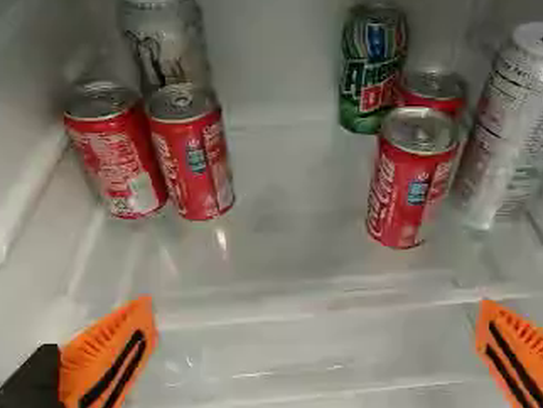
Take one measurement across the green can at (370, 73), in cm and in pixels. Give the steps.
True size ~ 12.6 cm
Edge pixels: (365, 134), (377, 3)
Size in pixels = sqrt((377 - 365)**2 + (134 - 3)**2) = 132 px
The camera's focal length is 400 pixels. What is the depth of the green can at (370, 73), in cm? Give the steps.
Depth = focal length * true size / size in pixels = 400 * 12.6 / 132 = 38.2 cm
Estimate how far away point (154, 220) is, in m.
0.36
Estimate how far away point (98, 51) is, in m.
0.37
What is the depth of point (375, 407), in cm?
59.6
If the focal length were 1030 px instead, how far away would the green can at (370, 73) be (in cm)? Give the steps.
Depth = focal length * true size / size in pixels = 1030 * 12.6 / 132 = 98.3 cm
